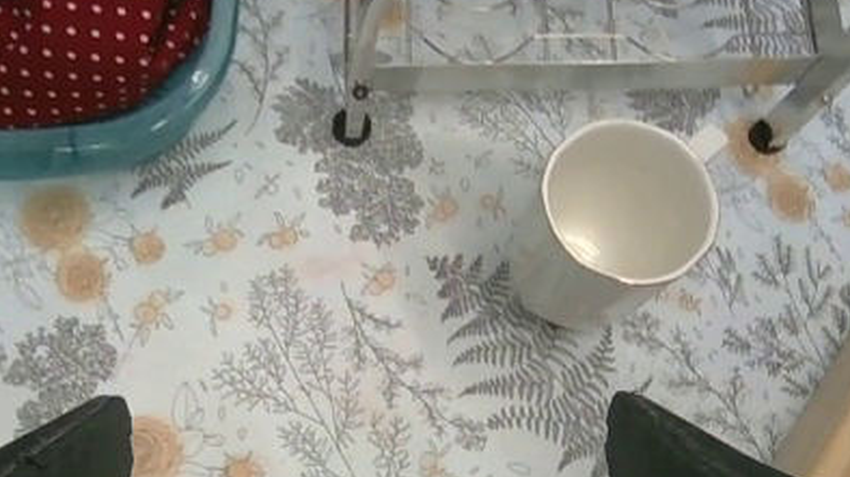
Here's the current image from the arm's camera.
moving the gripper 40 cm forward: do the fingertips end up past the white cup?
(a) No (b) Yes
b
Select right or left: which side of the white cup is the gripper on in the image?
(a) left (b) right
a
